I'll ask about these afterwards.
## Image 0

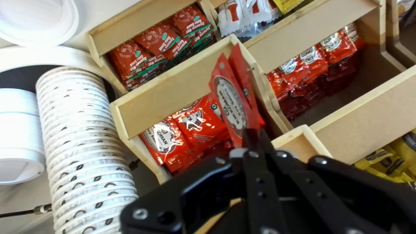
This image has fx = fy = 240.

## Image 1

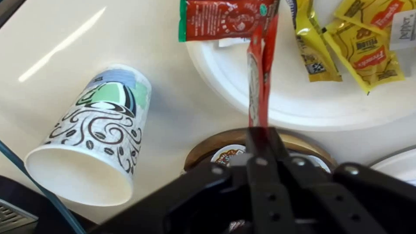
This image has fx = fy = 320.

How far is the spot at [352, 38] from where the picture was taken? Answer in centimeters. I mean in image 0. 30.7
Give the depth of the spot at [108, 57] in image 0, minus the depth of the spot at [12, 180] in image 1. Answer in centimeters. -20.0
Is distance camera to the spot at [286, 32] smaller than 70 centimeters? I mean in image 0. Yes.
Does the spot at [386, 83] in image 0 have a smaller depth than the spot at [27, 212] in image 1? Yes.
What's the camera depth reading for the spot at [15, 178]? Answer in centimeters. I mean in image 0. 32.0
